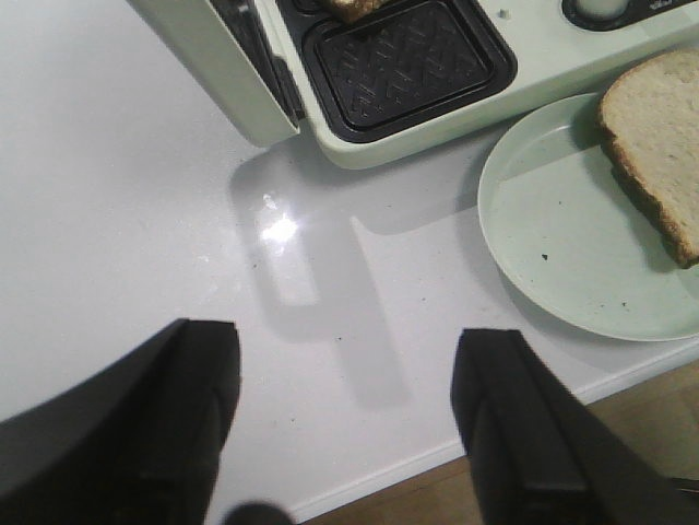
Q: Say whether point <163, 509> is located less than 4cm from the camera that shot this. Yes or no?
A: No.
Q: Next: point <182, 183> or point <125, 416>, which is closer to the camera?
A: Point <125, 416>.
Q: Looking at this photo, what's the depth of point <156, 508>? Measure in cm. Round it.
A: 7cm.
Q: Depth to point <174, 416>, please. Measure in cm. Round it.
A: 8cm.
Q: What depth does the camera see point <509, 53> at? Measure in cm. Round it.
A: 37cm.
